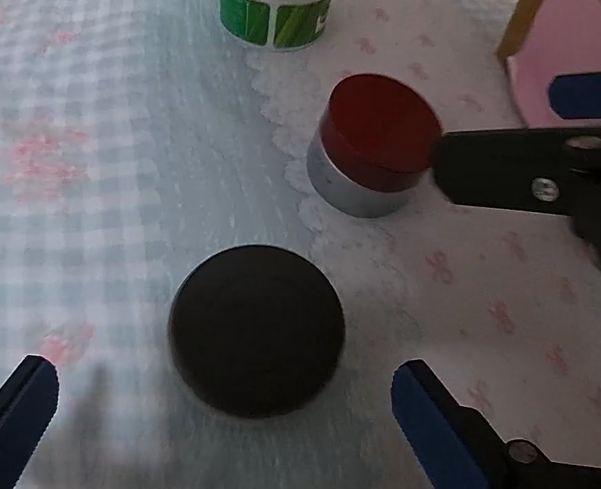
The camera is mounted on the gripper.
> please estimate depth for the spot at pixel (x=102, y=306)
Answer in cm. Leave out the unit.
14.7
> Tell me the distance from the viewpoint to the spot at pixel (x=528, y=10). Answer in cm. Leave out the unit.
21.4
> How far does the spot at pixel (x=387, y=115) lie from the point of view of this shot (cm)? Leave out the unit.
16.9
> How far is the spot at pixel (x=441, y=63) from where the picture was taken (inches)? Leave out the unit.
9.8
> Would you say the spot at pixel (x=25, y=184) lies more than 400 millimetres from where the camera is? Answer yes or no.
No
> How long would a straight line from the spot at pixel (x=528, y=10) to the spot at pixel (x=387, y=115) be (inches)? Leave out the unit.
6.1
